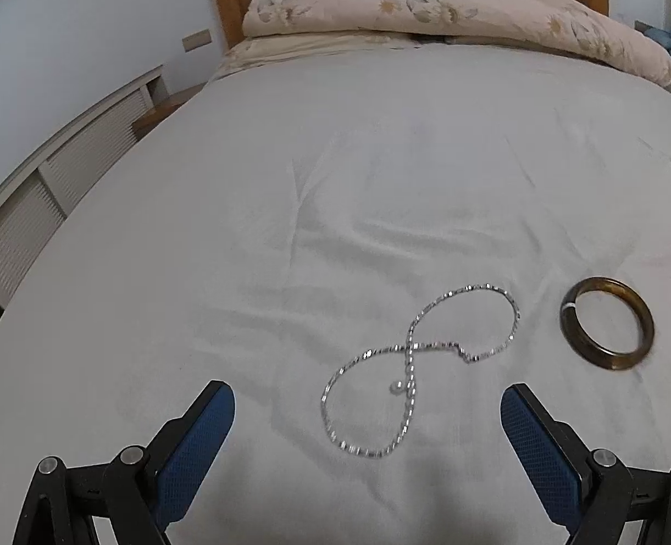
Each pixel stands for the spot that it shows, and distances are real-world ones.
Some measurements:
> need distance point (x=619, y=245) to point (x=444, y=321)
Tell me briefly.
From point (x=619, y=245) to point (x=444, y=321) it is 184mm.
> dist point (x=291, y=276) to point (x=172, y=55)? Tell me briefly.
Between point (x=291, y=276) and point (x=172, y=55), the distance is 1829mm.
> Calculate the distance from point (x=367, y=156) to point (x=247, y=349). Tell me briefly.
The straight-line distance between point (x=367, y=156) and point (x=247, y=349) is 259mm.
